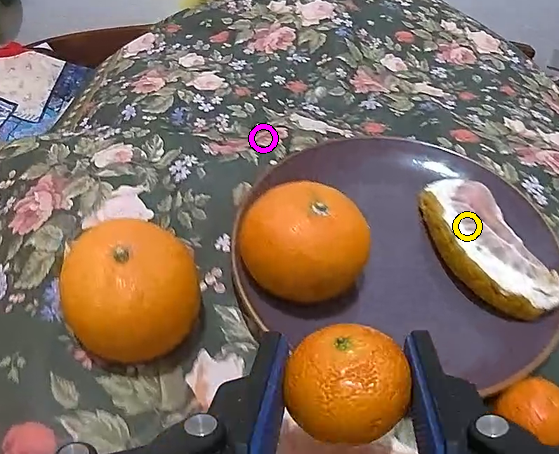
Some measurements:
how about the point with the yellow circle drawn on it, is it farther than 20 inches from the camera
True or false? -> False
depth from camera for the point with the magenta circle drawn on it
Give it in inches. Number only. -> 12.6
